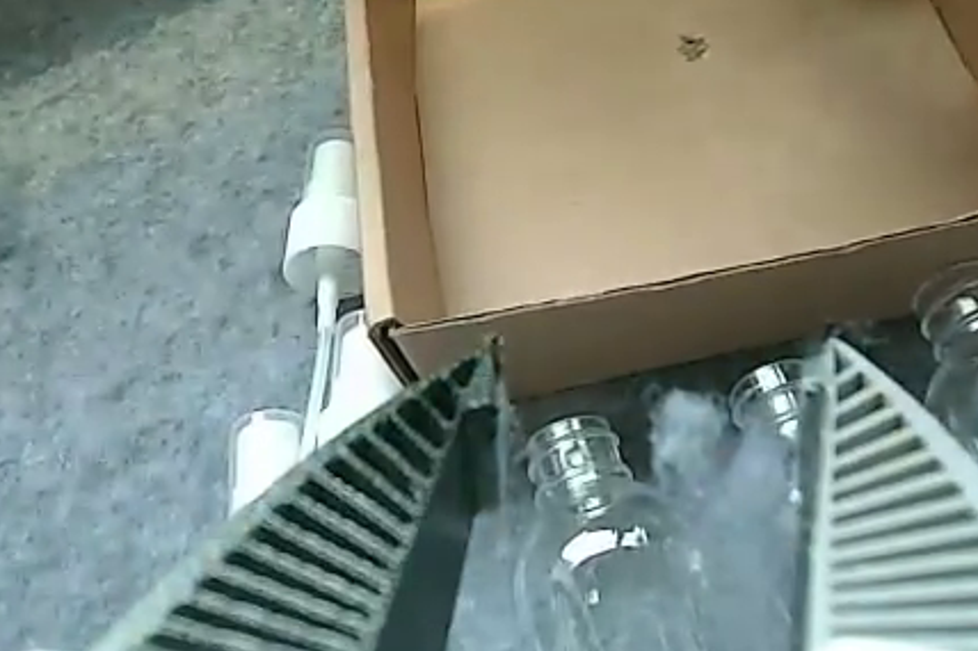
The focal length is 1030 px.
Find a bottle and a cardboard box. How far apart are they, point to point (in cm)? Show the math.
Bottle: pixel (611, 579), depth ≈ 20.9 cm
Cardboard box: pixel (643, 156), depth ≈ 26.2 cm
Gap across the image ≈ 9.0 cm
Depth gap = 26.2 - 20.9 = 5.3 cm
Straight-line distance = √(gap across the image² + depth gap²) = √(9.0² + 5.3²) = 10.4 cm
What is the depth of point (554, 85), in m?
0.282
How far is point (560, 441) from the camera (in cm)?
20.4
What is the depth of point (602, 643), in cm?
20.3
